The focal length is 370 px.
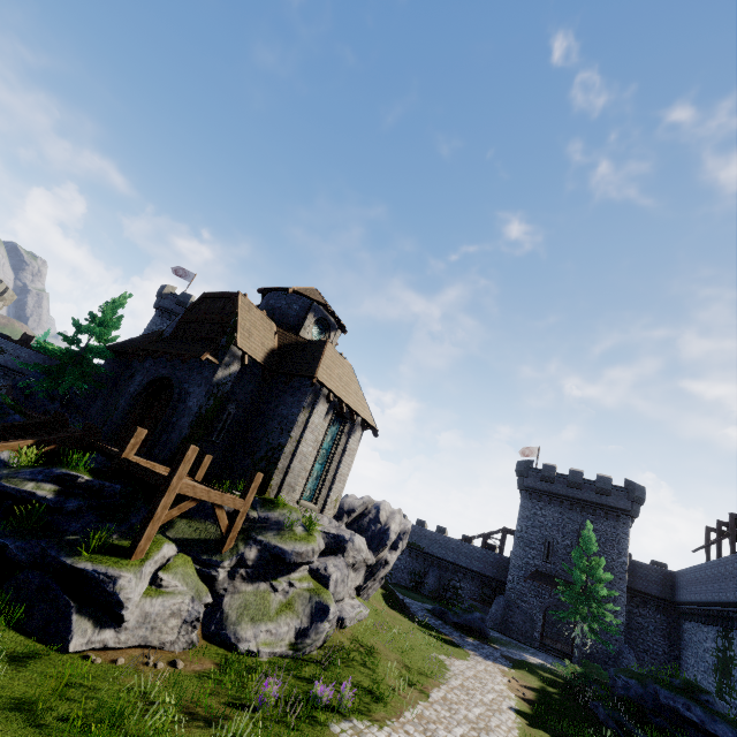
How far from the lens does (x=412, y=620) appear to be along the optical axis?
24984 millimetres

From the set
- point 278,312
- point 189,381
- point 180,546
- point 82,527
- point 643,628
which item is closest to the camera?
point 82,527

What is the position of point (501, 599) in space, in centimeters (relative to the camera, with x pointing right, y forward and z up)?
(1329, 3681, -2307)

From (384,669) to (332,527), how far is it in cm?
584

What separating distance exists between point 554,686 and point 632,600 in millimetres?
19515

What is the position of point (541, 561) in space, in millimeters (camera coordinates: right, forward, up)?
(17460, 37125, -19433)

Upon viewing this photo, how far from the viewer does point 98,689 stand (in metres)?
7.44

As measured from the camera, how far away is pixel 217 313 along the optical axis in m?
19.2

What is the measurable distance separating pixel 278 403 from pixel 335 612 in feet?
30.2

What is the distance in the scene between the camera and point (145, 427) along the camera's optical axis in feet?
61.5

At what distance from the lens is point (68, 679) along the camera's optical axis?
7.39 meters

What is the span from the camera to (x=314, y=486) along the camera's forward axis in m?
19.1

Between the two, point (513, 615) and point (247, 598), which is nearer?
point (247, 598)

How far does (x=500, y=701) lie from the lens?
15.6 meters

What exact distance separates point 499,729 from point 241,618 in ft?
32.5

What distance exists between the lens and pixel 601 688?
67.6 feet

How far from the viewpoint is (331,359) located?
66.7 feet

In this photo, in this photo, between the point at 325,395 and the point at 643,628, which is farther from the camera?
the point at 643,628

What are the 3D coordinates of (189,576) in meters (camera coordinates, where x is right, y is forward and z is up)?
(-5.45, 11.22, -6.33)

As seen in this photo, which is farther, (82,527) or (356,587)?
(356,587)

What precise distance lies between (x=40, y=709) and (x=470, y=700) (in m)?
14.5

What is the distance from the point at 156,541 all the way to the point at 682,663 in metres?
42.8

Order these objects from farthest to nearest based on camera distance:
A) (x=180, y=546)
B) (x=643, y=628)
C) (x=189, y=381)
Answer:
(x=643, y=628) > (x=189, y=381) > (x=180, y=546)
